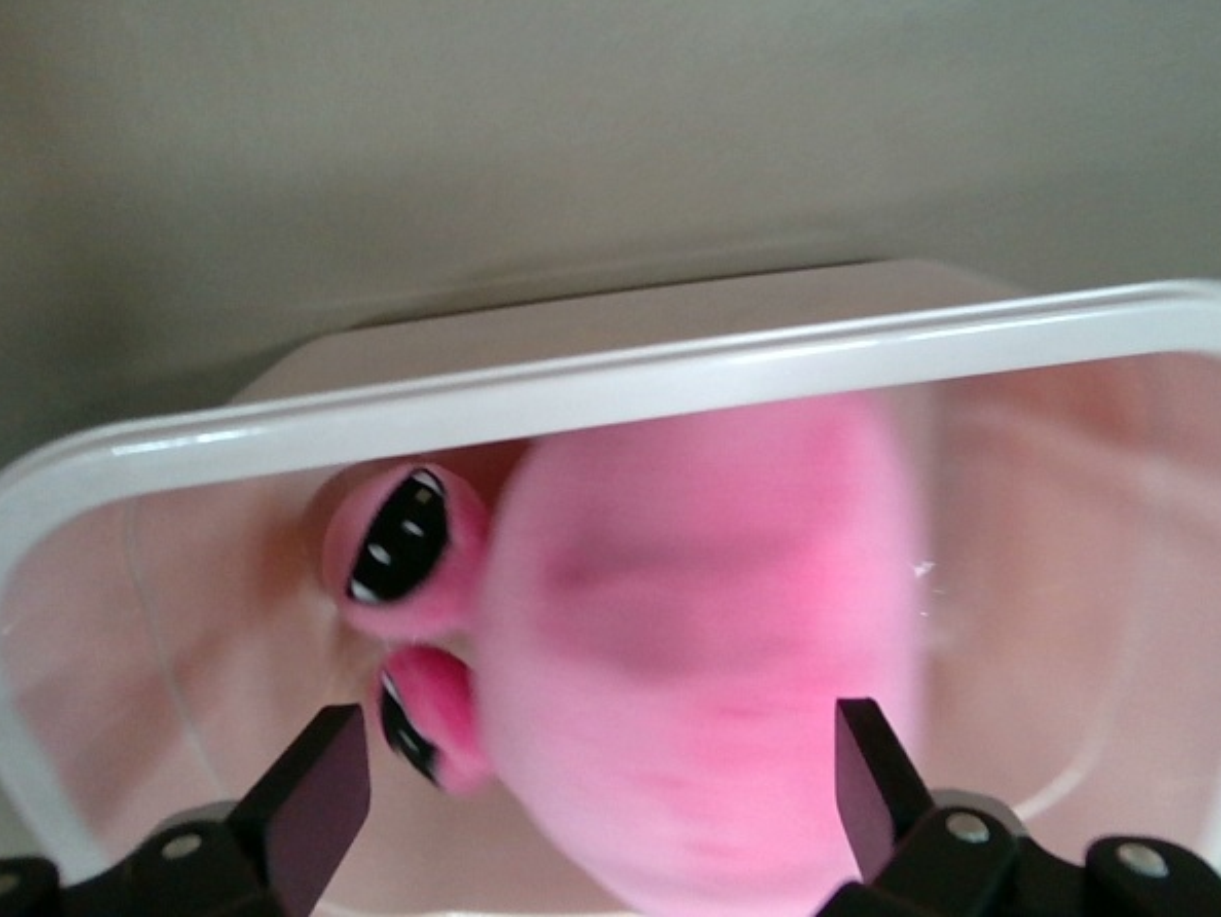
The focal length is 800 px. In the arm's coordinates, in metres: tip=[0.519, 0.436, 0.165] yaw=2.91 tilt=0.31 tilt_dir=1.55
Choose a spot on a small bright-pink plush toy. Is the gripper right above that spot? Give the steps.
Small bright-pink plush toy: at (714, 628)
Going straight down, the gripper lands at: (601, 596)
Error right in the image ≈ 0.028 m
Error up in the image ≈ -0.007 m
Image right, in the arm's axes = (cos(yaw), sin(yaw)) = (cos(2.91), sin(2.91)) = (-0.973, 0.230)
Image up, in the arm's axes = (-sin(yaw), cos(yaw)) = (-0.230, -0.973)
Move = error right × image right + error up × image up = 0.028 × (-0.973, 0.230) + (-0.007) × (-0.230, -0.973) = (-0.026, 0.013) m
Goal = tip + move = (0.519, 0.436) + (-0.026, 0.013) = (0.493, 0.449) m
Distance to move = √((-0.026)² + 0.013²) = 0.029 m
Lined up (within 0.02 m)? 0.029 ≥ 0.02, so no
